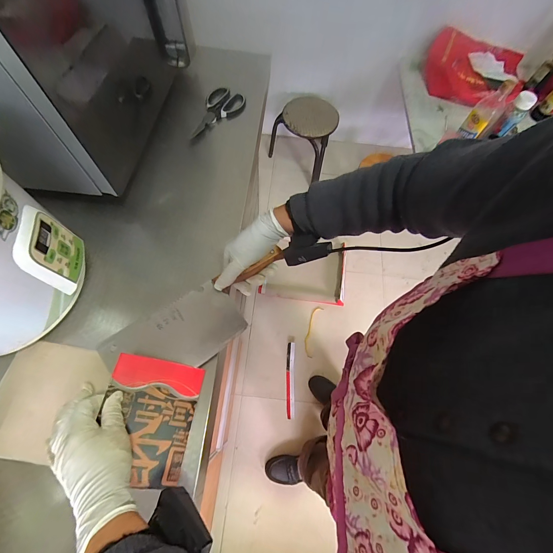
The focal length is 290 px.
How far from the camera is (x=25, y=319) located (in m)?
0.388

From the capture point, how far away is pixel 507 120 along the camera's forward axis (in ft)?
2.819

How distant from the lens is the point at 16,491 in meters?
0.371

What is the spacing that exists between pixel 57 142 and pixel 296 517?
4.121 feet

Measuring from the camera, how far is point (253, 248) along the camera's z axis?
0.436m

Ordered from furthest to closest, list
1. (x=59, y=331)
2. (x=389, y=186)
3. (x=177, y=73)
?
1. (x=177, y=73)
2. (x=59, y=331)
3. (x=389, y=186)

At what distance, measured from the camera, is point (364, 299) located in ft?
4.213

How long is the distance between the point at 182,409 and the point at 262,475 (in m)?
0.854

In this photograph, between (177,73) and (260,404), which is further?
(260,404)

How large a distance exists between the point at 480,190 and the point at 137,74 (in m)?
0.733

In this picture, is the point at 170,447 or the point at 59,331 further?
the point at 59,331

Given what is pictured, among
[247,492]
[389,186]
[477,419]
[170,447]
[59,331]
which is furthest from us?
[247,492]

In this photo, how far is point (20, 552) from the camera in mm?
352

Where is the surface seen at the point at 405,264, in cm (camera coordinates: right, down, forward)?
(59.1, -5.3, 132.1)

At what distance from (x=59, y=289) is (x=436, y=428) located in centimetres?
46.0

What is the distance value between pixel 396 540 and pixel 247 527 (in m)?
1.093

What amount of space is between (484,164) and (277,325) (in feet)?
3.501

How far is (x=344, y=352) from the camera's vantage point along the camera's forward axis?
1.227 metres

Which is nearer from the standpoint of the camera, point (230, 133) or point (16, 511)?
point (16, 511)

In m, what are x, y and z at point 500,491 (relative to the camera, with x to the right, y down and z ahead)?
(0.108, 0.103, 0.140)

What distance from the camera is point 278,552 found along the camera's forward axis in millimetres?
964

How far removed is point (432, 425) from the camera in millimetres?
183

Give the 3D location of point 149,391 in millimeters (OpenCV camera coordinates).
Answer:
(-170, 155, 389)
